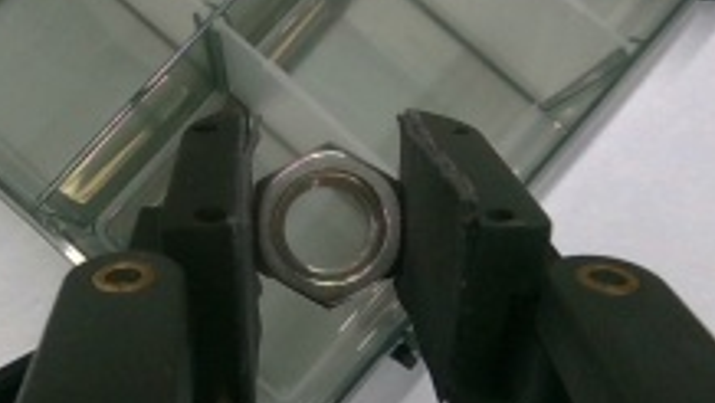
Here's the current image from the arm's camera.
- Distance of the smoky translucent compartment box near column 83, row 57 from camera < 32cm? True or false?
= True.
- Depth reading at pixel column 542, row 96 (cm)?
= 17.6
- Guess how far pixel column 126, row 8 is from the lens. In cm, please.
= 17.0
